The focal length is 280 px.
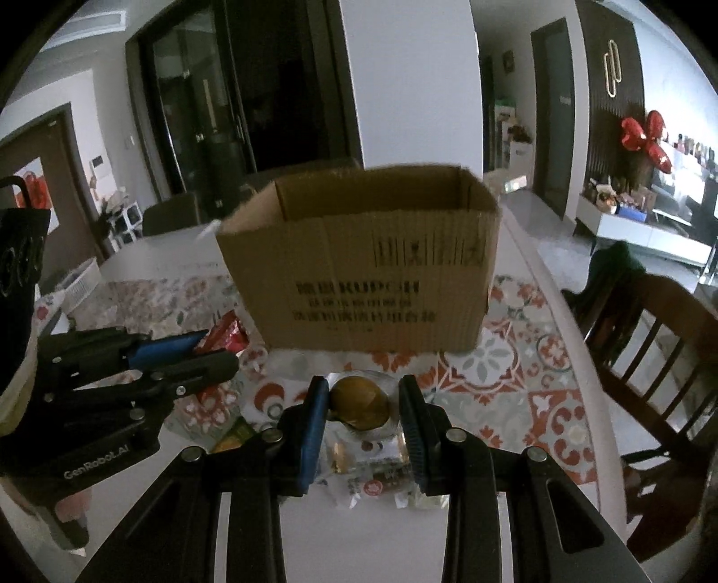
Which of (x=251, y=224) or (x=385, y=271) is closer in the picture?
(x=385, y=271)

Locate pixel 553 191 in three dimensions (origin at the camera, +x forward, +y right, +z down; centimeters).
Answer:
(227.0, 205.9, -127.1)

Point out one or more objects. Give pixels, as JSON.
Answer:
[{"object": "wooden chair", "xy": [655, 350]}]

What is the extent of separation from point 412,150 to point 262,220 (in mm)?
1155

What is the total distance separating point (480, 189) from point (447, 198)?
0.082m

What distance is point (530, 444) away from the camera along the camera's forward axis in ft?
0.598

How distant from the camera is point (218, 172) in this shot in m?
1.503

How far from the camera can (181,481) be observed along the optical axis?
5.1 centimetres

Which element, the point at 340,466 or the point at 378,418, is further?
the point at 340,466

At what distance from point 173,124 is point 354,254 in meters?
2.074

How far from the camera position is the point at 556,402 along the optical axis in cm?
20.4

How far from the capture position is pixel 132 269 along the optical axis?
60.9 centimetres

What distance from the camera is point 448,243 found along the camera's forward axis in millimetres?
186

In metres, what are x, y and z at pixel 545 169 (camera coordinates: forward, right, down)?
(2.369, 2.088, -1.601)

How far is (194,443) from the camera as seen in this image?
0.217 m

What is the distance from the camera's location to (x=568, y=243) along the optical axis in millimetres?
1781

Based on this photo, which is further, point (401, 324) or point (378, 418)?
point (401, 324)

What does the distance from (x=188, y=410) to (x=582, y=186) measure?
270.9cm
